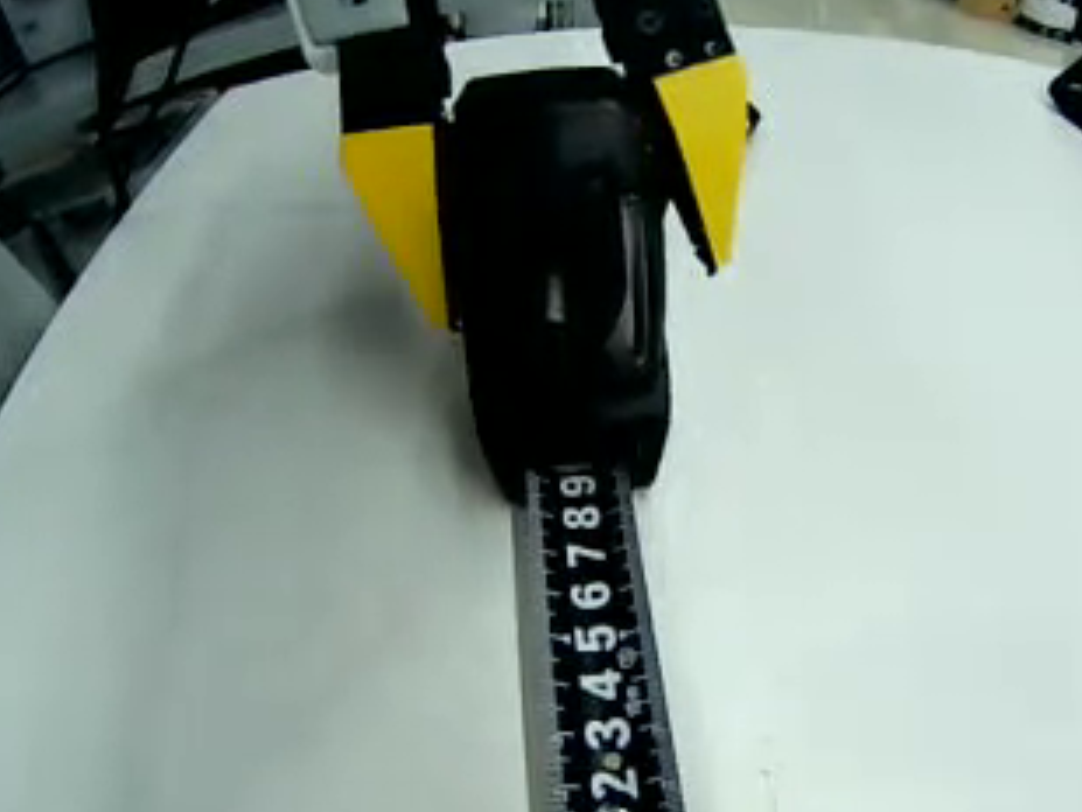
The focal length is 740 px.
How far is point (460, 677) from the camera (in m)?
0.148
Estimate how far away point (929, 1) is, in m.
3.363
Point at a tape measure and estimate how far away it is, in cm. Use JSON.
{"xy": [604, 757], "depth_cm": 12.7}
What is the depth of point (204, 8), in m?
0.756
